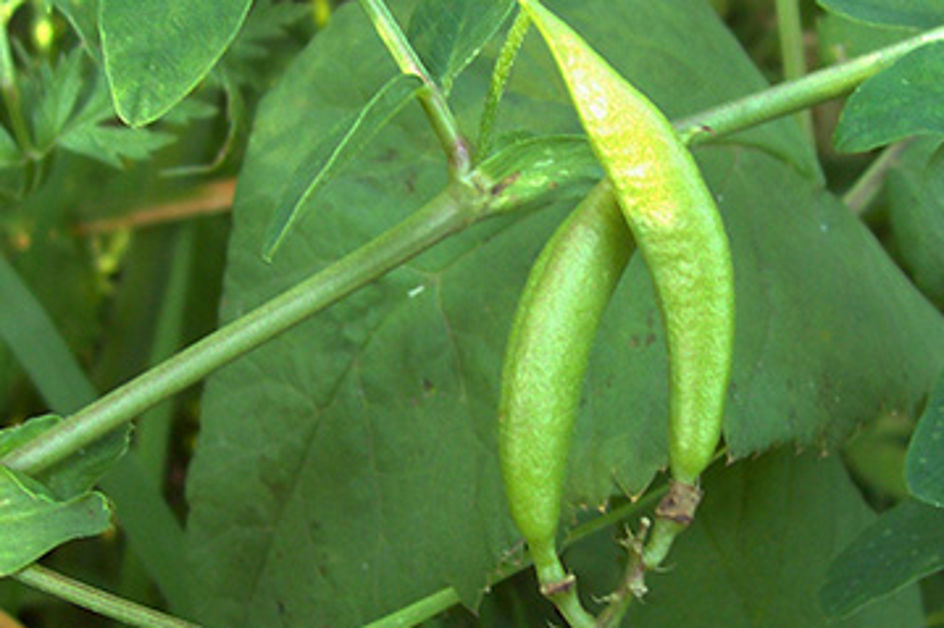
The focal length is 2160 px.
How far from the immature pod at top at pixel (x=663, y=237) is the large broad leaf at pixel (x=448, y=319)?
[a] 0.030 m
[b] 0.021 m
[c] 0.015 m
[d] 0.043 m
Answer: [d] 0.043 m
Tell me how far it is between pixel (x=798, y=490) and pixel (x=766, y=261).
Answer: 0.022 m
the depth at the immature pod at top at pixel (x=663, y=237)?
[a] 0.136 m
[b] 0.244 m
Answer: [a] 0.136 m
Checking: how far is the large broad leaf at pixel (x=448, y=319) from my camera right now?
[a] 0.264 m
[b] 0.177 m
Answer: [b] 0.177 m
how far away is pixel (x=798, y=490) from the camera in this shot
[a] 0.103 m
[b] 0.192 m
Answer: [b] 0.192 m
